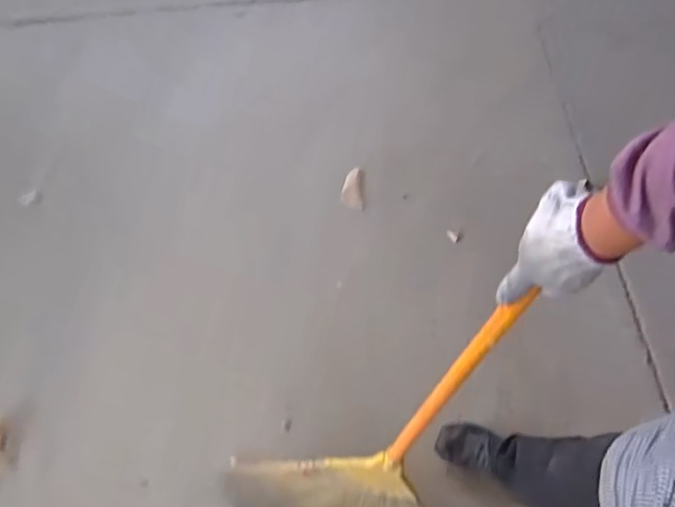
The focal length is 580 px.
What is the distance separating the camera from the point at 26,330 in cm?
140.5

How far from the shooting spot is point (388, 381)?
1405mm

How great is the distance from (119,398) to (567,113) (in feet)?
4.969

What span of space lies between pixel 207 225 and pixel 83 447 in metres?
0.586

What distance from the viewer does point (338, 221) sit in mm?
1523

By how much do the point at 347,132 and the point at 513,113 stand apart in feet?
1.757

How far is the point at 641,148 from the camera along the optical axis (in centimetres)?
46.2

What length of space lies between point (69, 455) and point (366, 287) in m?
0.784

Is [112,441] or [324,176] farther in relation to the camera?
[324,176]

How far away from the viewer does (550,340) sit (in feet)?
4.527

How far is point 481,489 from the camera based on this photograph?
4.126 feet

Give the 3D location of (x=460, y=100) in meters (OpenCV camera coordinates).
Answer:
(0.383, -0.475, 1.805)

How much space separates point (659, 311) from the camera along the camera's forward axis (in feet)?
4.355

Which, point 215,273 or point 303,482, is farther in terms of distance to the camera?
point 215,273

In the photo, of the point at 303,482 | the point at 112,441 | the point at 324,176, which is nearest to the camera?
the point at 303,482

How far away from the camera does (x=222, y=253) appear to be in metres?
1.396

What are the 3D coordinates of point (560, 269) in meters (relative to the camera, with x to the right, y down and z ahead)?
(0.212, 0.015, 0.550)

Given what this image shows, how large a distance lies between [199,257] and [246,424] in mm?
411

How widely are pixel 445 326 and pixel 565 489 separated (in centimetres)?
66.9

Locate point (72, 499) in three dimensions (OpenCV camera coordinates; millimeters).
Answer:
(-568, 525, 1241)

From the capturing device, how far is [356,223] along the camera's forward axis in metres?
1.528

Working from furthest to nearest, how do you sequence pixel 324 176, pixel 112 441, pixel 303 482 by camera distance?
pixel 324 176 > pixel 112 441 > pixel 303 482

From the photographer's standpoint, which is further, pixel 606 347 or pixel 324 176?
pixel 324 176
